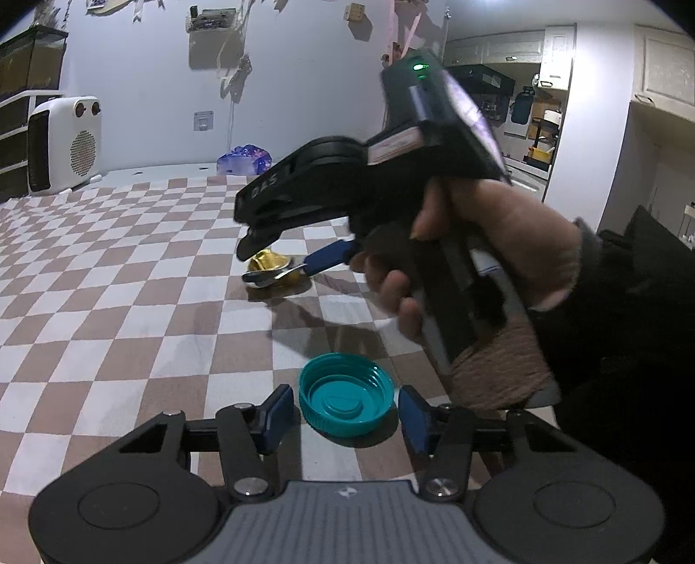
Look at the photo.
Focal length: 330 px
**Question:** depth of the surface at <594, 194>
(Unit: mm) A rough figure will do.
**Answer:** Approximately 1231 millimeters.

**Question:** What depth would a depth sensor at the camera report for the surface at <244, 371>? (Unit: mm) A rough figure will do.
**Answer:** Approximately 186 millimeters.

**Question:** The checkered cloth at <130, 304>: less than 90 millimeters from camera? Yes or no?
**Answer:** No.

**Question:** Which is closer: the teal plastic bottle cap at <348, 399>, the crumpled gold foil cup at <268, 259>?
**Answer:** The teal plastic bottle cap.

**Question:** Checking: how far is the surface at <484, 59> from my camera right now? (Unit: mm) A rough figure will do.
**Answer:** Approximately 1852 millimeters.

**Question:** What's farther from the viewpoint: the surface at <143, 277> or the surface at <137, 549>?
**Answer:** The surface at <143, 277>.

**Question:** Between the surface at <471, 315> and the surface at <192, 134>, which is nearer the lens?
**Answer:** The surface at <471, 315>.

